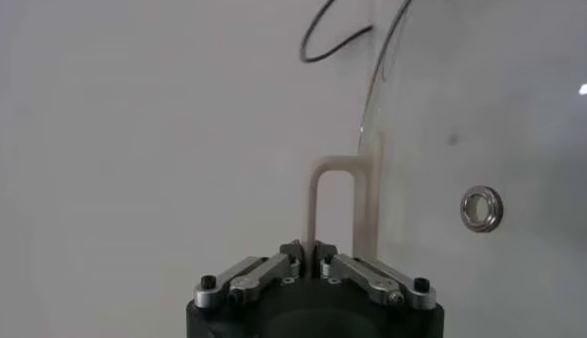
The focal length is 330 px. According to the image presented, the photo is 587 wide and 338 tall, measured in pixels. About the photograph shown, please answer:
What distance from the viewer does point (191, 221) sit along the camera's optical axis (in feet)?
1.842

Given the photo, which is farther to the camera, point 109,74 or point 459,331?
point 109,74

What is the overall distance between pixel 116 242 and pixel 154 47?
34.4 cm

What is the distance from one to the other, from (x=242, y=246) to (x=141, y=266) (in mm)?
179

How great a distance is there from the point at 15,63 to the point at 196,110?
32.8 cm

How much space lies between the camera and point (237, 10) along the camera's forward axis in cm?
56.5

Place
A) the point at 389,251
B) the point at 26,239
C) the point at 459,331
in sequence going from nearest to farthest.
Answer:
1. the point at 459,331
2. the point at 389,251
3. the point at 26,239

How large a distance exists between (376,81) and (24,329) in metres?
0.737

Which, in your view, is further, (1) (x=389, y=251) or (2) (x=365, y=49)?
(2) (x=365, y=49)

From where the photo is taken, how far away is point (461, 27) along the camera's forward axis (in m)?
0.303

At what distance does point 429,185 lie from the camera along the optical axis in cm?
36.7

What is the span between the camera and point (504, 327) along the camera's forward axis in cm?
26.2

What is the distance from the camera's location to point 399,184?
1.459 ft

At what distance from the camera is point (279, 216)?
1.876 feet

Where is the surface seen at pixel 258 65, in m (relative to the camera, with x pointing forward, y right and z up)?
(0.568, -0.062, 0.181)

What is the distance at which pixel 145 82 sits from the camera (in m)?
0.555

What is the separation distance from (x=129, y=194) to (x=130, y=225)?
53mm

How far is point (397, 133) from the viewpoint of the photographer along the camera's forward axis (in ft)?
1.484

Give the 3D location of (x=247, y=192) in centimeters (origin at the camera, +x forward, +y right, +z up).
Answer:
(56.8, -8.1, -4.1)

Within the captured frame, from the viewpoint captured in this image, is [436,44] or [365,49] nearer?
[436,44]

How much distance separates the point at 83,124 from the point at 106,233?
0.192m

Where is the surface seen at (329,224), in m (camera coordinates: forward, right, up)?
(0.578, 0.064, -0.098)

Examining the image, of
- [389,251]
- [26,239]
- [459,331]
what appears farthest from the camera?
[26,239]
